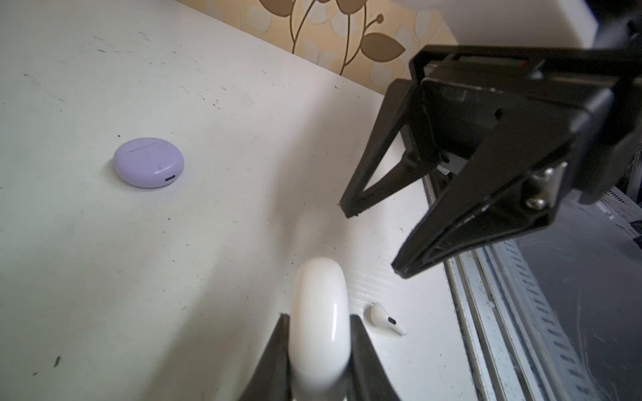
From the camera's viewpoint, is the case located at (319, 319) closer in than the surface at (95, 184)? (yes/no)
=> Yes.
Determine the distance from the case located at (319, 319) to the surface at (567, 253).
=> Around 46.5 centimeters.
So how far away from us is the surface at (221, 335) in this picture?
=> Around 14.2 centimeters.
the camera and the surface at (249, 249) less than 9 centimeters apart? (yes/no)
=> No.
